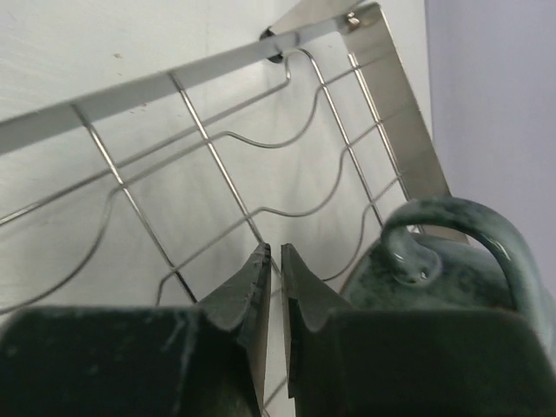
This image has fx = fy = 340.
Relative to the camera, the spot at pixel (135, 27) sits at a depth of 17.9 cm.
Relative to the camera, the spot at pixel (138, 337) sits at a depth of 3.2 cm.
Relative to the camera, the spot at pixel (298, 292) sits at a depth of 9.1 cm.
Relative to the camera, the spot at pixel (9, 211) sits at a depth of 14.1 cm.
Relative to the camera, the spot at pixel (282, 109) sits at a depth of 23.5 cm.
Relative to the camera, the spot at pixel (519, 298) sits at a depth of 11.0 cm.
